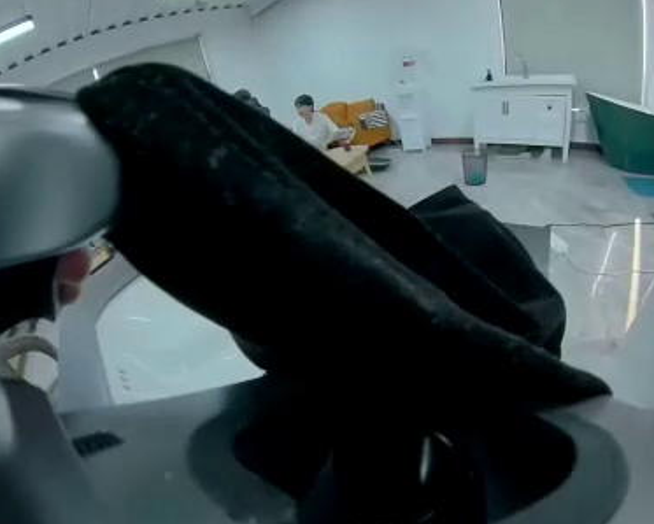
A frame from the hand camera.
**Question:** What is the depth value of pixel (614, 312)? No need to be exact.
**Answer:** 0.7m

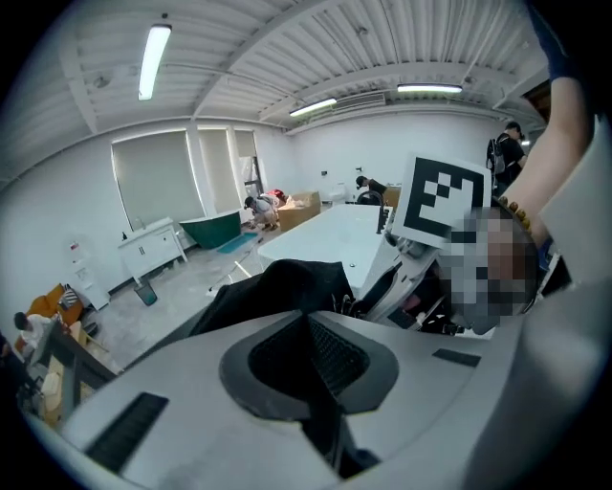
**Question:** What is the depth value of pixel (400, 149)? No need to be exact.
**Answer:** 3.0m

